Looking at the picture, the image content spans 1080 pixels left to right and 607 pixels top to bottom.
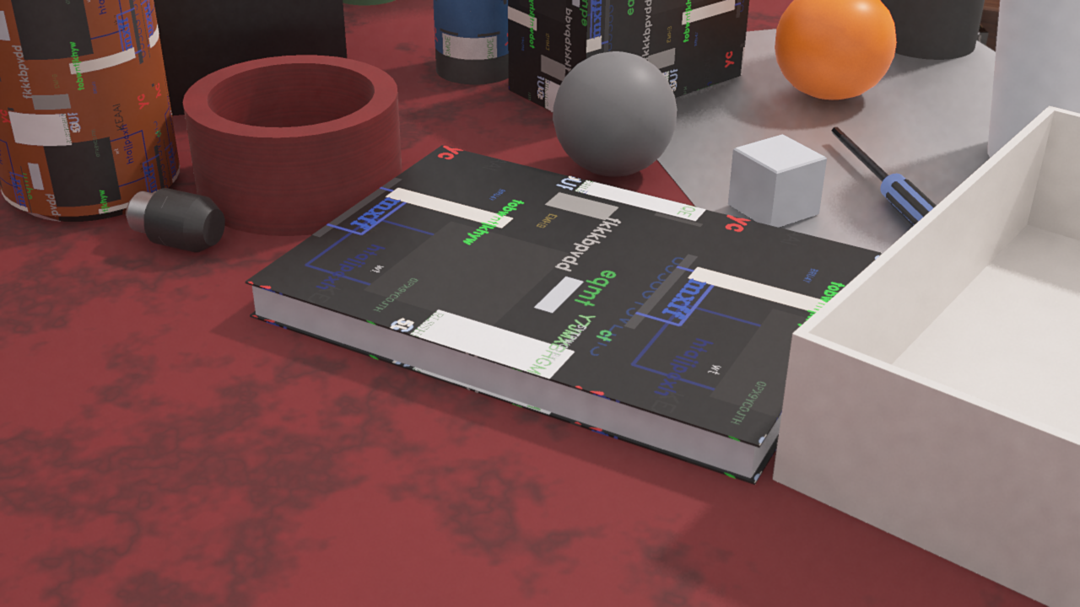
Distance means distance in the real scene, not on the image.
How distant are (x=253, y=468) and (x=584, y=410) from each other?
11.5 cm

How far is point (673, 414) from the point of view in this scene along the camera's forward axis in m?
0.425

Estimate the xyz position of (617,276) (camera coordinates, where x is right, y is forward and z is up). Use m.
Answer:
(0.031, 0.502, 0.011)

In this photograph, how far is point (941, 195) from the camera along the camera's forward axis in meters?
0.601

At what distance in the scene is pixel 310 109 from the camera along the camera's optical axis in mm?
624

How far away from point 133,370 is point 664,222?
22.5cm

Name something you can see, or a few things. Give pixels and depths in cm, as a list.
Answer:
- book [569, 302]: 48.5 cm

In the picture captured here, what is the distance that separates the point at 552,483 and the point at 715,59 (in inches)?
14.15

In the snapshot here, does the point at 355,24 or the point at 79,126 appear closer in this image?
the point at 79,126

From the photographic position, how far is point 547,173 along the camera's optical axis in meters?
0.580

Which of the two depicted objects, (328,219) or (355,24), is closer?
(328,219)

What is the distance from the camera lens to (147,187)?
577 millimetres

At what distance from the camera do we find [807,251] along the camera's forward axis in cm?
52.0

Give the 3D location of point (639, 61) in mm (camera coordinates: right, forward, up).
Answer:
(47, 590, 114)

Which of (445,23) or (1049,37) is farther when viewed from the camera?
(445,23)

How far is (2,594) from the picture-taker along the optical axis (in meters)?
0.376

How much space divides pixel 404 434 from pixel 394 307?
6.0 cm

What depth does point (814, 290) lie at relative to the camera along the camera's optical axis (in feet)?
1.620
